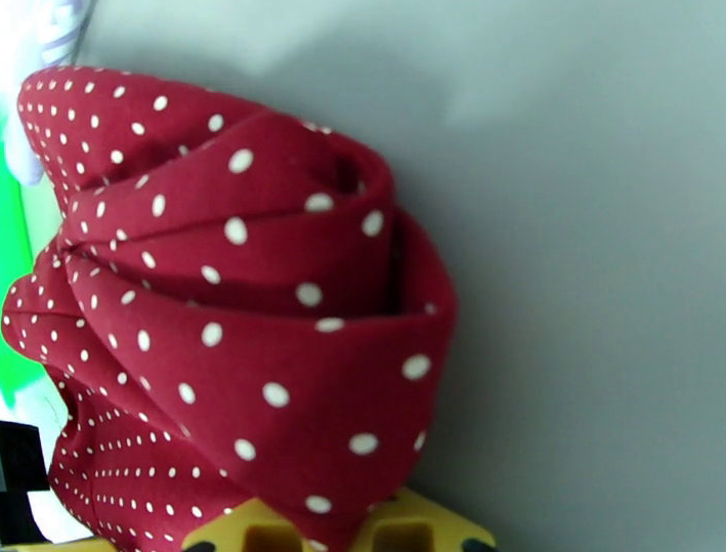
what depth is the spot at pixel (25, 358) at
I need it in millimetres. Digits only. 372
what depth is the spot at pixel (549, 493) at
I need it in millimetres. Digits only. 60
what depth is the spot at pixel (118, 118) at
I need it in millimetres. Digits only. 77
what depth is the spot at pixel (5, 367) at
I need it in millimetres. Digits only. 345
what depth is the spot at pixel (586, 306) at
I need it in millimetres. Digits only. 50
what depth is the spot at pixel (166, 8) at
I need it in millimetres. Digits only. 92
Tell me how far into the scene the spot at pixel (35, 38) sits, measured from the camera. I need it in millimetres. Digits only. 122
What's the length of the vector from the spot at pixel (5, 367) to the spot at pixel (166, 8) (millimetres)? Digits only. 466
